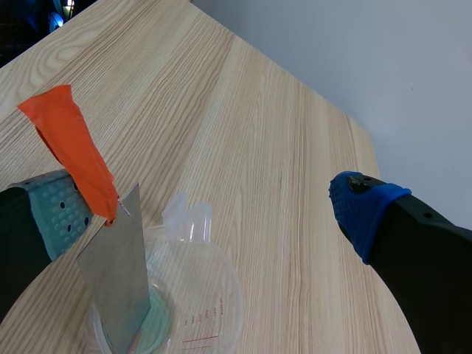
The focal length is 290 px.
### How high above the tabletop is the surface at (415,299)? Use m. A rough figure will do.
around 0.21 meters

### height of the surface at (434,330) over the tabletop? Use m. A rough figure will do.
around 0.22 meters

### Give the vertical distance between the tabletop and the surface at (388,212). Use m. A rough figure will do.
around 0.22 meters

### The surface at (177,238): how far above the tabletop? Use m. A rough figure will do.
around 0.00 meters

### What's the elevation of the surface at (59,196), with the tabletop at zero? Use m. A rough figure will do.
around 0.16 meters

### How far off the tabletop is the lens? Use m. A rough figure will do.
around 0.26 meters

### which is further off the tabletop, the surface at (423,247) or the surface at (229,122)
the surface at (423,247)

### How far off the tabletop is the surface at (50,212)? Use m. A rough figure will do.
around 0.16 meters

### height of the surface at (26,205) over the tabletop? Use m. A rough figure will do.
around 0.17 meters

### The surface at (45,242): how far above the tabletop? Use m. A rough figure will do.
around 0.16 meters

